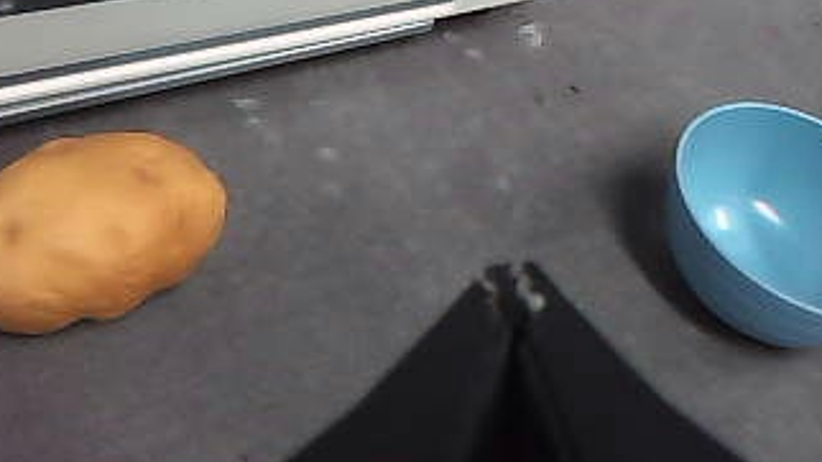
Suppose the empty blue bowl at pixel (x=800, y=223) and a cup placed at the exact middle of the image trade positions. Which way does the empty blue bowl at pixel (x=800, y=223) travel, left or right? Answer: left
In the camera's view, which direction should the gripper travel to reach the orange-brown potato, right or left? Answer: left
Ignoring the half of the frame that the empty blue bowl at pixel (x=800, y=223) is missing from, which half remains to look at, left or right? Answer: right
